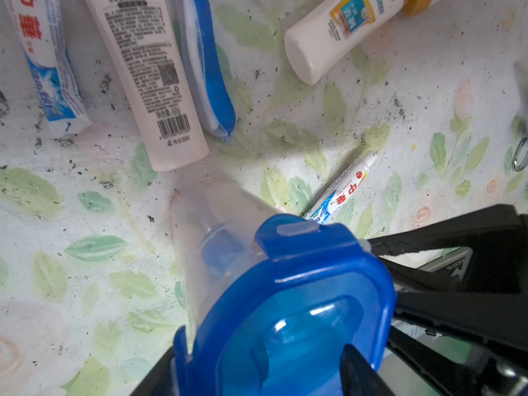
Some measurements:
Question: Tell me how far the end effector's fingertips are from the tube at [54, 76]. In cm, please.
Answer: 16.8 centimetres

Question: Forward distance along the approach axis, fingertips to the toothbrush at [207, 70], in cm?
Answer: 12.6 centimetres

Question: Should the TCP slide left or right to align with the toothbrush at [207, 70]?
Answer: left

